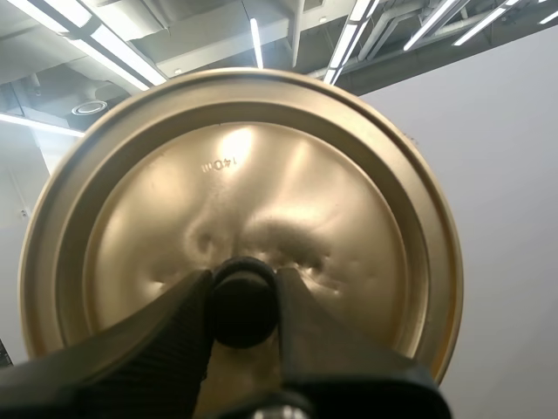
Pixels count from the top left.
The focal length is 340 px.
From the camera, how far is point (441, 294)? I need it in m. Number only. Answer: 0.15
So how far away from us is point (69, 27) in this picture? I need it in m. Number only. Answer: 1.75
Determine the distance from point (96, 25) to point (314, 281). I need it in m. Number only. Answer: 2.27
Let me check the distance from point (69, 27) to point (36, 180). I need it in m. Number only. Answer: 1.99
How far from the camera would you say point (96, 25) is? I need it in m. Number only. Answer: 1.86
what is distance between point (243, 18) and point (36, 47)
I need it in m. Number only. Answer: 1.60
